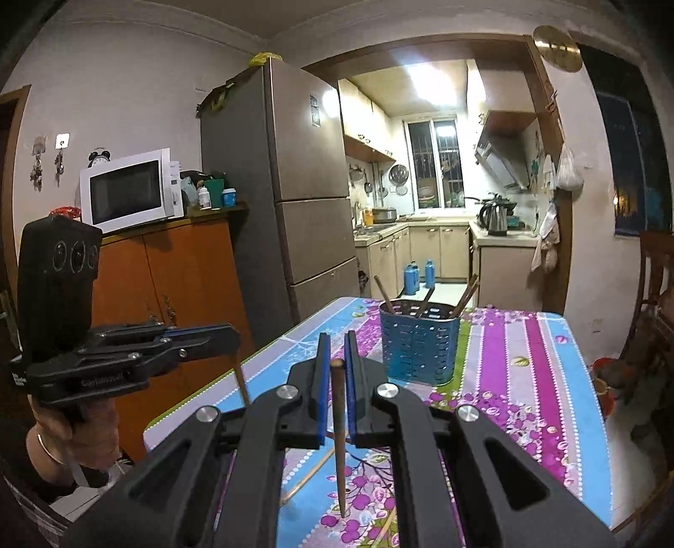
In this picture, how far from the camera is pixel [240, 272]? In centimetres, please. 123.4
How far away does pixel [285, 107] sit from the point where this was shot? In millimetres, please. 952
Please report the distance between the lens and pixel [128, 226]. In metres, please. 0.624
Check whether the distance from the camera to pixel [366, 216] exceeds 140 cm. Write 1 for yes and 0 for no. 1
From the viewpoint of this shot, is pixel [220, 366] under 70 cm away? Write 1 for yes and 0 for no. 0
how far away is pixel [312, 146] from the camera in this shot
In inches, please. 44.4
